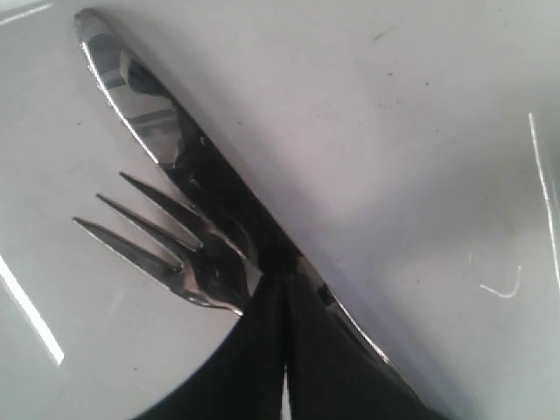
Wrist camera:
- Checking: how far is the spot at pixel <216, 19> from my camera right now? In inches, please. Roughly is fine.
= 5
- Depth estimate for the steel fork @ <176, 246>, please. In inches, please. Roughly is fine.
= 5
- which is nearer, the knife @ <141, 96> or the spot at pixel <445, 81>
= knife @ <141, 96>
